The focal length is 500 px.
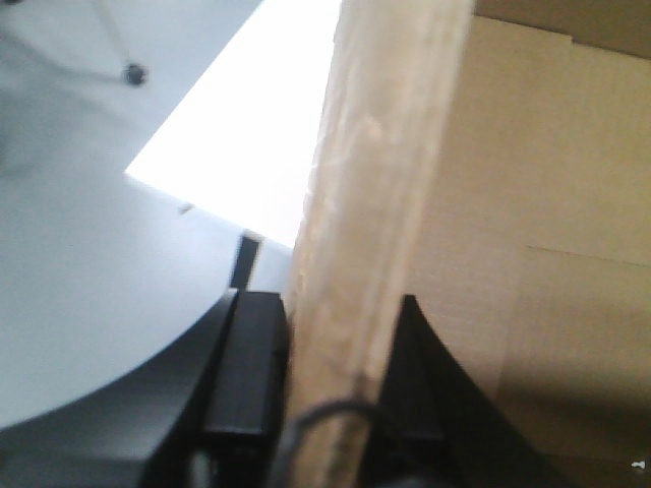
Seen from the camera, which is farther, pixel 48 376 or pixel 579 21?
pixel 48 376

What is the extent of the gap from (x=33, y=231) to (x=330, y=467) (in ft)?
4.16

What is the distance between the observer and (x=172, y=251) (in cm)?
123.9

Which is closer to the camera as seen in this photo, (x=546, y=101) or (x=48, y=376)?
(x=546, y=101)

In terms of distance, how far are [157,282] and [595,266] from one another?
1.05 meters

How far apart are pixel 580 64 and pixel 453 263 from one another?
15.5 cm

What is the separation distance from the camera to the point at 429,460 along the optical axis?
7.2cm

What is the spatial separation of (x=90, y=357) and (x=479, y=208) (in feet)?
3.29

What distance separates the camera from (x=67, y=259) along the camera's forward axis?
3.690 feet

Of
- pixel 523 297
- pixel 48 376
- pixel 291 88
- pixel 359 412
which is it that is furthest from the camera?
pixel 48 376

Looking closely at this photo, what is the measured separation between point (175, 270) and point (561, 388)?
1.04 metres

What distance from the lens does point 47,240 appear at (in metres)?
1.14

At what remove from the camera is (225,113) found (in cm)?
62.8

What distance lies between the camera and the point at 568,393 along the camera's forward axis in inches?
11.87

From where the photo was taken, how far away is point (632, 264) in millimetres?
324

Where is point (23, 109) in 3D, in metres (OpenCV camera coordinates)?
(-0.949, -0.372, 1.657)

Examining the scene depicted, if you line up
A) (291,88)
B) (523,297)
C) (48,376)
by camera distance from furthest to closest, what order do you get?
(48,376)
(291,88)
(523,297)

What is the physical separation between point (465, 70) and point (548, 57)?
0.05 meters

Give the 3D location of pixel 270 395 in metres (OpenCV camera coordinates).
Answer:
(-0.007, 0.028, 0.082)

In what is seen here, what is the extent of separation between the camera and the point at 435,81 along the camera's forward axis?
6.4 centimetres

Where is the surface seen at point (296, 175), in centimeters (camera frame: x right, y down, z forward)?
(-2.2, -5.8, 61.5)

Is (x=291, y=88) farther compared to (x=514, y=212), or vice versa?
(x=291, y=88)

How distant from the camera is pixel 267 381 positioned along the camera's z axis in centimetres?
8.5
